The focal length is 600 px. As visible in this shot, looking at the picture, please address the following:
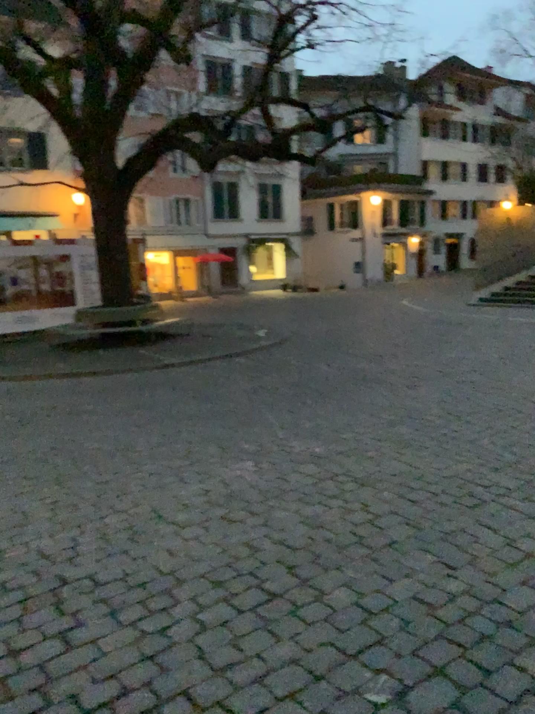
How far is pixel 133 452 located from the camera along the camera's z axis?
15.5ft

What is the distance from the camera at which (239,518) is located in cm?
330

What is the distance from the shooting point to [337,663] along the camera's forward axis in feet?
6.76

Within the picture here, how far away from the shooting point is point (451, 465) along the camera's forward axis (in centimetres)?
397

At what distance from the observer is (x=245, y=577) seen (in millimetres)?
2654

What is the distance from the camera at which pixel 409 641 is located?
215 centimetres

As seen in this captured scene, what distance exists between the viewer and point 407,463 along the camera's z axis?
161 inches

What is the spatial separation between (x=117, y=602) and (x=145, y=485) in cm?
144

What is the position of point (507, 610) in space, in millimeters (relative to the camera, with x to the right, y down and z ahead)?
(937, 1017, 2316)

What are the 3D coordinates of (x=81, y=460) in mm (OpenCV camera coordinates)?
(-1429, 854, 4586)

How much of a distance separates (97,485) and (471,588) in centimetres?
250

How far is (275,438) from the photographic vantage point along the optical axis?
4.93m

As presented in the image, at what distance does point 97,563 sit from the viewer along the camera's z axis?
2.88 m

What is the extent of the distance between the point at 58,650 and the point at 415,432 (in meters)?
3.28

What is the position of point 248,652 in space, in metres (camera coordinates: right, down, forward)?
(-0.07, 1.09, 2.14)

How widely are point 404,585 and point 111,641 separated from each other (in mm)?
1202

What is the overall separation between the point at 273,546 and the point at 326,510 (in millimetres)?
519
